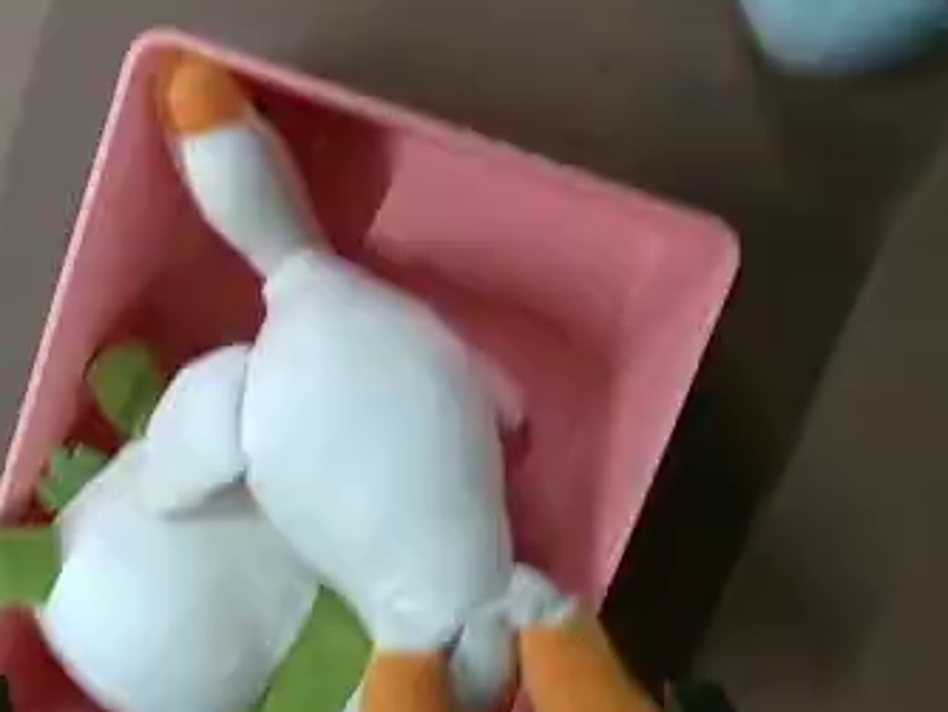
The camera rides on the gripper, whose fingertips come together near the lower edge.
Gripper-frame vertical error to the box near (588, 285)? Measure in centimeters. Up by 2.2 cm
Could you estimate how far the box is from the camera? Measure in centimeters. About 51.3 cm
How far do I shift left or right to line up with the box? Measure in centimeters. Right by 9.2 cm
